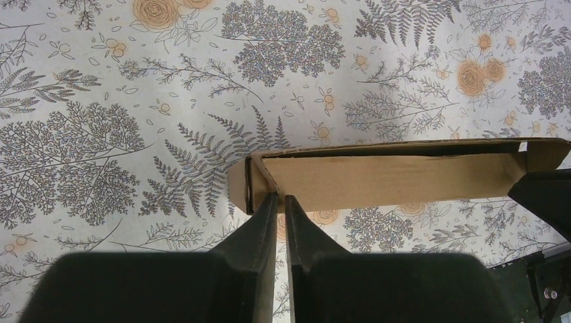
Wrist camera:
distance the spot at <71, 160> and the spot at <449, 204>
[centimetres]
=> About 39.3 centimetres
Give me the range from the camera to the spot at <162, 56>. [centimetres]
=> About 26.7 centimetres
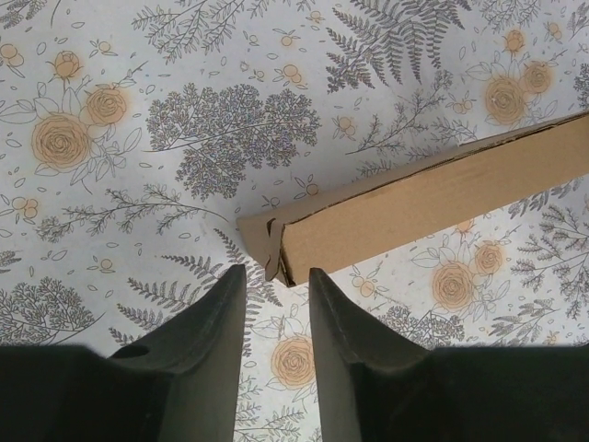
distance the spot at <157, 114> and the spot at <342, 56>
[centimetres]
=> About 15.5 centimetres
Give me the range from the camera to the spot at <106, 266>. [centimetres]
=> About 28.0 centimetres
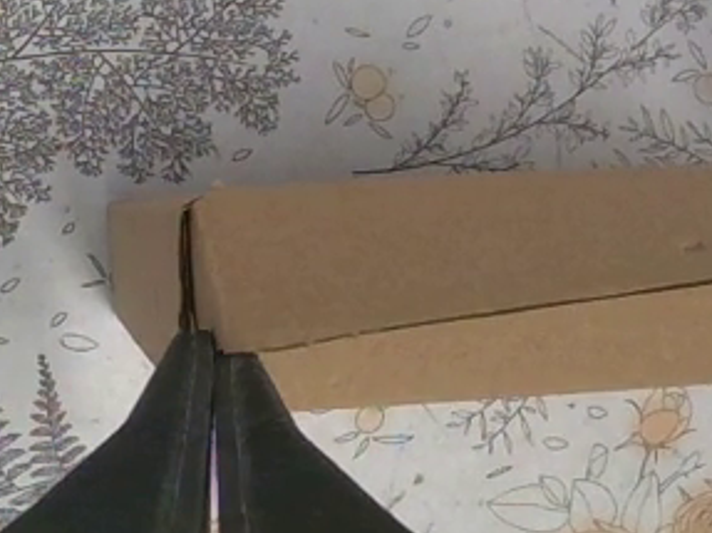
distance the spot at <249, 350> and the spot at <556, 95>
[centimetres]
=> About 19.5 centimetres
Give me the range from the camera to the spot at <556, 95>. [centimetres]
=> About 31.5 centimetres
